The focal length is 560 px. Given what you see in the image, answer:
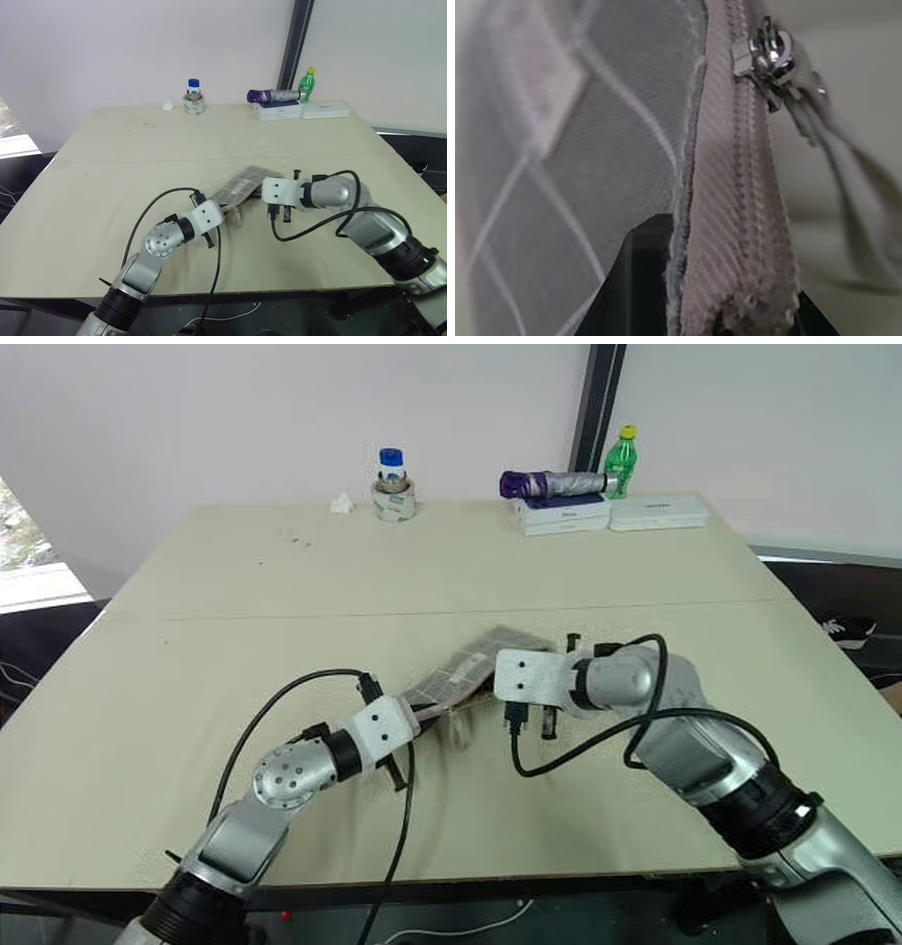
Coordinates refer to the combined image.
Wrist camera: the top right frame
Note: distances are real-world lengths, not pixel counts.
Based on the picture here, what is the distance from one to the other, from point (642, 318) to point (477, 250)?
113 millimetres

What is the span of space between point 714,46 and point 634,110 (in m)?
0.034

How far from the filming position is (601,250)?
0.118 m

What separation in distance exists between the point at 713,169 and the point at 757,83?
0.016 metres

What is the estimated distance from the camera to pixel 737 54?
0.262ft

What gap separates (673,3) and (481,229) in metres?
0.098

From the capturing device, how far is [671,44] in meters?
0.107

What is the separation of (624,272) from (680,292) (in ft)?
0.041

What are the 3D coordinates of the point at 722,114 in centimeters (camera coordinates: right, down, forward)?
(0.6, -0.7, 7.4)

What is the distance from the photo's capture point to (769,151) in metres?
0.072

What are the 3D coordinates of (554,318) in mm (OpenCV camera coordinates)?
(-28, 34, 124)

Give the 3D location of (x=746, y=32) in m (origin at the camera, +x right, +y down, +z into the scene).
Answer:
(0.010, -0.020, 0.082)

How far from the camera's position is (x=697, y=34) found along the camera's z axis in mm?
94

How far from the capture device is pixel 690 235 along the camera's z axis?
65mm

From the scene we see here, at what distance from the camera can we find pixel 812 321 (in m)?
0.069

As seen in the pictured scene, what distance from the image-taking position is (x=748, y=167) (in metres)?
0.068

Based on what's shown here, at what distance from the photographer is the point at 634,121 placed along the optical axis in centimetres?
11.3
